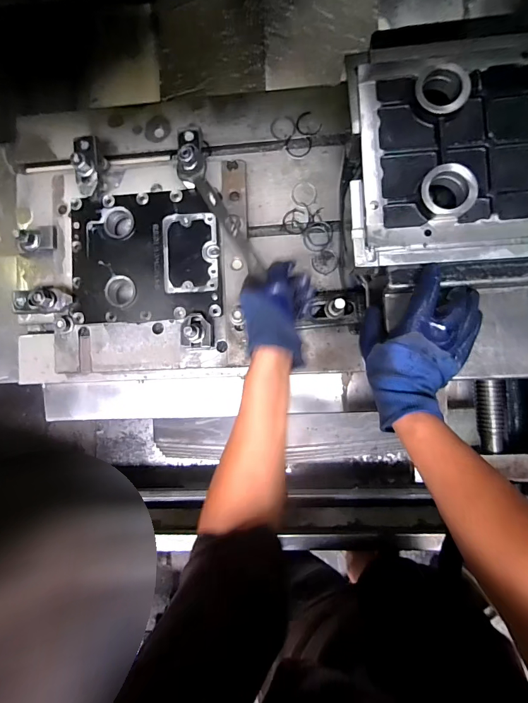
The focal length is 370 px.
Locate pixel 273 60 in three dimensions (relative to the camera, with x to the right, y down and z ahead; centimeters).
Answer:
(2.3, -69.4, 88.0)

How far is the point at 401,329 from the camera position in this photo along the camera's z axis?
398 millimetres

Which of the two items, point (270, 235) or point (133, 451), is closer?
point (270, 235)

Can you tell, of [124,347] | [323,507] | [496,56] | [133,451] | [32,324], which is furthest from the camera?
[133,451]

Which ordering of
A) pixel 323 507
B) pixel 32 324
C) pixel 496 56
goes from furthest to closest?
pixel 323 507, pixel 32 324, pixel 496 56

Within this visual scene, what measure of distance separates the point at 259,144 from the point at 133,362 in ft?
1.419

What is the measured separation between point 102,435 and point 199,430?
0.351m

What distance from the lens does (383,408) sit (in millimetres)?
402

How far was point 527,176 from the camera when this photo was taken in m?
0.400

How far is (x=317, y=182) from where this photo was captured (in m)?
0.620

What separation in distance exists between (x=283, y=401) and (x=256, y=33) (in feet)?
3.190

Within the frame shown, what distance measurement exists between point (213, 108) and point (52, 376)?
1.796 feet

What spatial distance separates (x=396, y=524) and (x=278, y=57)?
1110 mm

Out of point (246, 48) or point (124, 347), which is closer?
point (124, 347)

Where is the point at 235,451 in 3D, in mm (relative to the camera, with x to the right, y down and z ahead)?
(-29, 104, 385)

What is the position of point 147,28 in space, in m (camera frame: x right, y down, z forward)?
(-0.325, -0.904, 1.032)

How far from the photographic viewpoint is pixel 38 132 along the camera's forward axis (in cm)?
66.0

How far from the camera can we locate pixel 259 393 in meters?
0.396

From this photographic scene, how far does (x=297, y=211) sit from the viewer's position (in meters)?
0.624

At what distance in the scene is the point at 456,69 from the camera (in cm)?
39.3

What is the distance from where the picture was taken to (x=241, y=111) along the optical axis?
63.3cm

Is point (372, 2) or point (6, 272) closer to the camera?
point (6, 272)

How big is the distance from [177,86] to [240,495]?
1.047 meters
